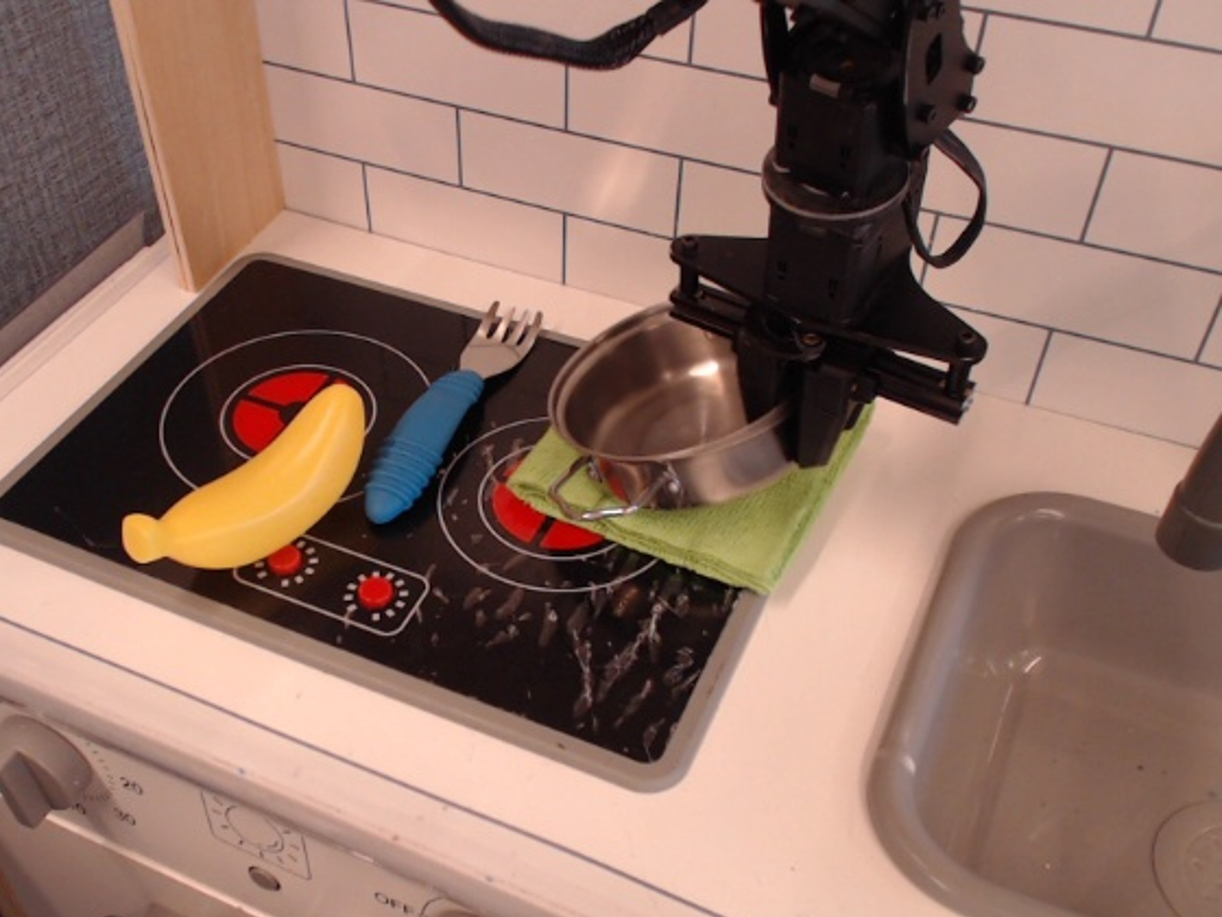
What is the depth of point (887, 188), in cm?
36.2
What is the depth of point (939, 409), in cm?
40.2
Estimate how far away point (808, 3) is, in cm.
28.6
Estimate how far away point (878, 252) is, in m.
0.387
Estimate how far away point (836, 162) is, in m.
0.352
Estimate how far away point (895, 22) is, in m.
0.315
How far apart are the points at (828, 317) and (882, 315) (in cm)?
1.7
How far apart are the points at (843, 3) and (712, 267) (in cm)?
12.8
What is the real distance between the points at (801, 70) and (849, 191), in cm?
3.5
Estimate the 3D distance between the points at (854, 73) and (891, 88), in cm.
1.1
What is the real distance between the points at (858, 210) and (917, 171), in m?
0.042
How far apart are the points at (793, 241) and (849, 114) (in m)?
0.048
